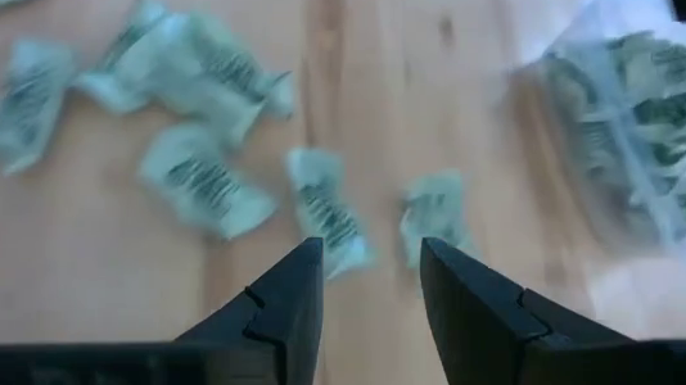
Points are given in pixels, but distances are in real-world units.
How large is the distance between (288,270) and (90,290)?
0.102m

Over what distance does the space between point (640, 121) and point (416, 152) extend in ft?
0.380

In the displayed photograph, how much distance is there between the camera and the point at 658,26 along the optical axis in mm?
295

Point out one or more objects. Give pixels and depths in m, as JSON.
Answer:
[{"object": "loose packets", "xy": [197, 179], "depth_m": 0.162}]

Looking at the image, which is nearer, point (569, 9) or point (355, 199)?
point (355, 199)

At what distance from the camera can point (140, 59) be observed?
16.4cm

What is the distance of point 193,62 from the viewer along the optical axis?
0.169 metres

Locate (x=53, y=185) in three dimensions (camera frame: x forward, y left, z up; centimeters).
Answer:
(15.1, 10.6, 0.3)

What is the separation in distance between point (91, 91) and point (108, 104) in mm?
11

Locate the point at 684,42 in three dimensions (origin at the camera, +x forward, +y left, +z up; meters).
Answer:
(0.299, -0.247, 0.108)

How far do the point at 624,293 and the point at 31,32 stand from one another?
0.986 ft

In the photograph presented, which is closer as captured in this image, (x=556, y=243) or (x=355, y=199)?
(x=355, y=199)

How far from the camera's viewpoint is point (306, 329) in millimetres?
77

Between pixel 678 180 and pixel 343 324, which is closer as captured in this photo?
pixel 343 324

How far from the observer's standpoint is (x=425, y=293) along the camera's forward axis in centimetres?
10.3

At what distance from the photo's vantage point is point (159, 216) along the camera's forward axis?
0.524ft

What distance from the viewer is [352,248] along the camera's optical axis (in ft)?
0.566

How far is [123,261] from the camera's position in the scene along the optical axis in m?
0.152
